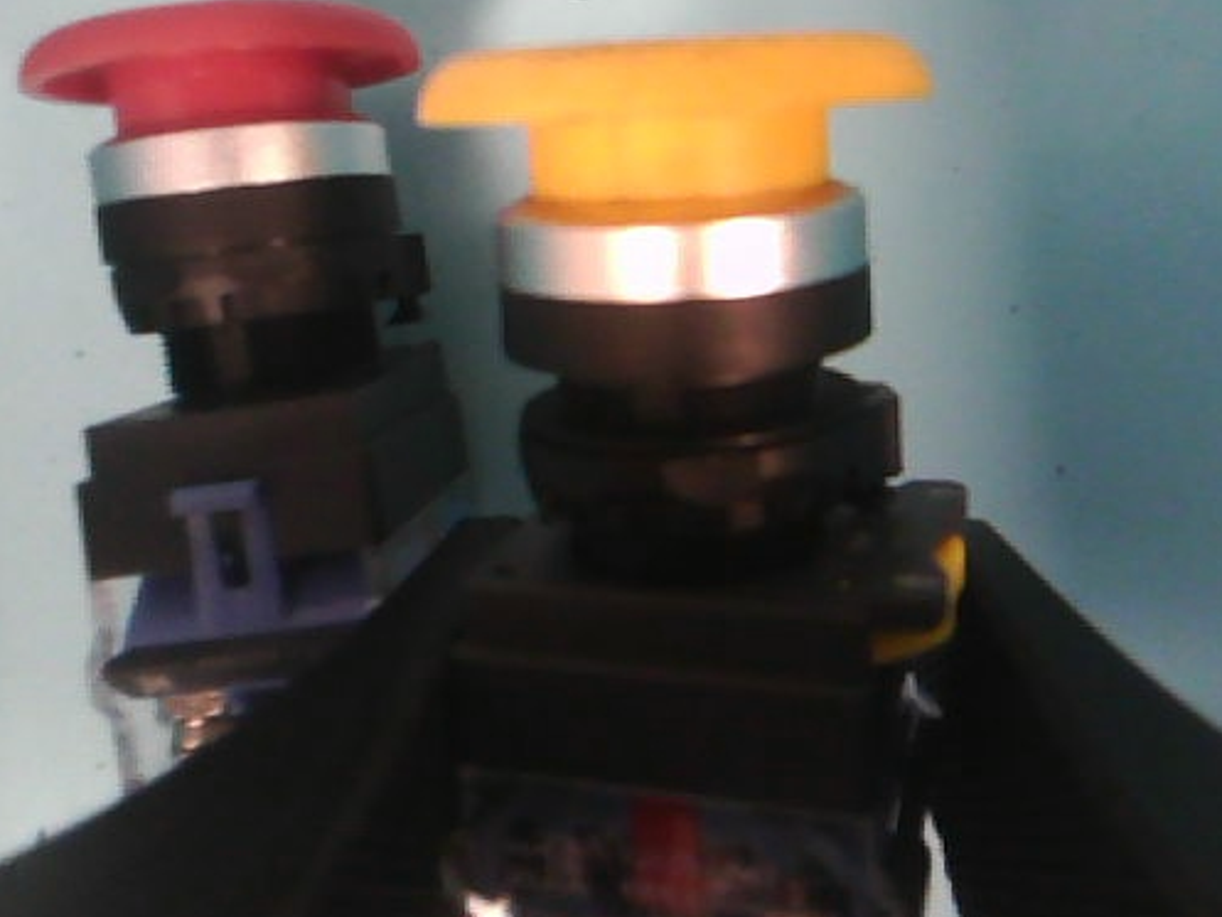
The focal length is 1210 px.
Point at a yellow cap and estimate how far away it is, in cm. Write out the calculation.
Pixel: (711, 116)
Edge pixels: (671, 42), (678, 199)
Apparent size = sqrt((678 - 671)**2 + (199 - 42)**2) = 157 px
Physical size ~ 1.2 cm
Depth = focal length * physical size / apparent size = 1210 * 1.2 / 157 = 9.2 cm
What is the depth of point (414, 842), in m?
0.06
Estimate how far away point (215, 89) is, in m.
0.12
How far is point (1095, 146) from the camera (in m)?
0.16
